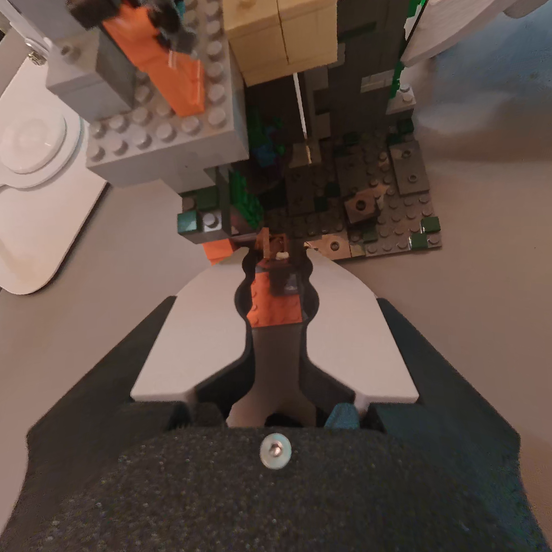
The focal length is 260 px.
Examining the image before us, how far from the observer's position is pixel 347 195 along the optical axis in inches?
6.07

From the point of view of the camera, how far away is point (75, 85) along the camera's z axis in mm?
71

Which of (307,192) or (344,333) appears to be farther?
(307,192)

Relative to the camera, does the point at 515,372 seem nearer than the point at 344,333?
No

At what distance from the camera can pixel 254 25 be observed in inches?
2.94

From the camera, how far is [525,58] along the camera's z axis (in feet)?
0.50

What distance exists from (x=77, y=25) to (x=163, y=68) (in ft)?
0.10

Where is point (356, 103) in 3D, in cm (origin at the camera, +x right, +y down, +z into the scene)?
(4.4, -9.4, 13.8)

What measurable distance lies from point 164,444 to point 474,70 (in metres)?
0.24

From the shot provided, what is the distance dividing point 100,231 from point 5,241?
0.09 meters

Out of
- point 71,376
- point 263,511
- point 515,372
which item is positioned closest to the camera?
point 263,511

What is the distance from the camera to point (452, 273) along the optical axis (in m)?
0.14

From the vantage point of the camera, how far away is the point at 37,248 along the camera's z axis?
0.20 metres

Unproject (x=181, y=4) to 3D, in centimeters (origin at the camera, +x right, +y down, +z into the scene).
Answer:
(-2.3, -6.7, 6.3)

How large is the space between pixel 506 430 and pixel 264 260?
13.3 cm

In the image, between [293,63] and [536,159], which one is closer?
[293,63]

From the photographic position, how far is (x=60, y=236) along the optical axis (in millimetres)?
199

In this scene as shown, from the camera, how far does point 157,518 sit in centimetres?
4.2

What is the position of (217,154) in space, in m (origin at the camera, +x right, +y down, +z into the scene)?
(-0.018, -0.038, 0.080)

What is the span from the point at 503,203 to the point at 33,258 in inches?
12.36

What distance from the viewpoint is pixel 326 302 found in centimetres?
9.2

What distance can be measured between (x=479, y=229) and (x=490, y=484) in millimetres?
132

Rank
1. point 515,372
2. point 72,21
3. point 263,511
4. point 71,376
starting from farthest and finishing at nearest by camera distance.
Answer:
point 71,376
point 515,372
point 72,21
point 263,511
